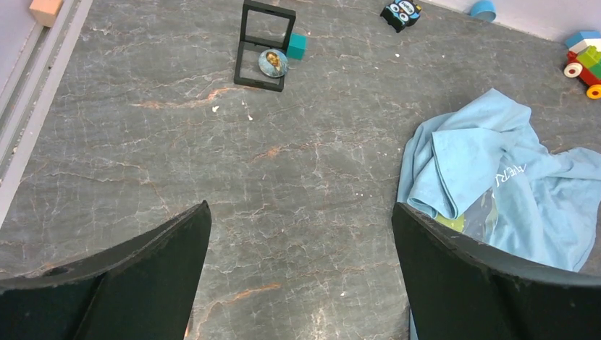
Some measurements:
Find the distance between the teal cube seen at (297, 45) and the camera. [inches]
The camera is 18.1 inches from the teal cube seen at (297, 45).
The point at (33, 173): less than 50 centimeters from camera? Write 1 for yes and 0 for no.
1
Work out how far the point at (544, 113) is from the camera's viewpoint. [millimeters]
584 millimeters or so.
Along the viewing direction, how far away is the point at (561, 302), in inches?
Depth: 2.0 inches.
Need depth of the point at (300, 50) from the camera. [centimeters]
Roughly 46.4 centimeters.
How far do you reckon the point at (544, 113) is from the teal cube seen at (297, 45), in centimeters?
About 49.2 centimeters.
